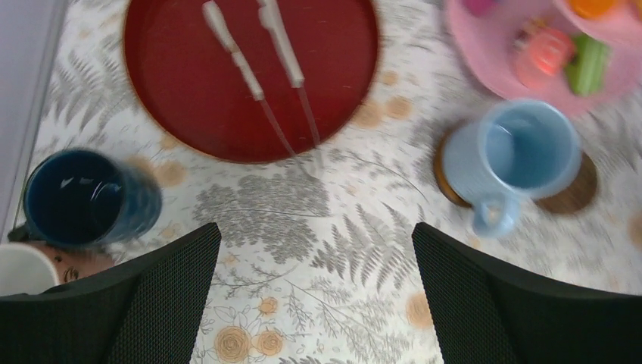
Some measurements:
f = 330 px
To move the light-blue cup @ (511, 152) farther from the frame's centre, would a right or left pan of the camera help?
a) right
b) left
b)

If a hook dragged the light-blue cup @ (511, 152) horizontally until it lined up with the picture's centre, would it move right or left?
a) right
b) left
b)

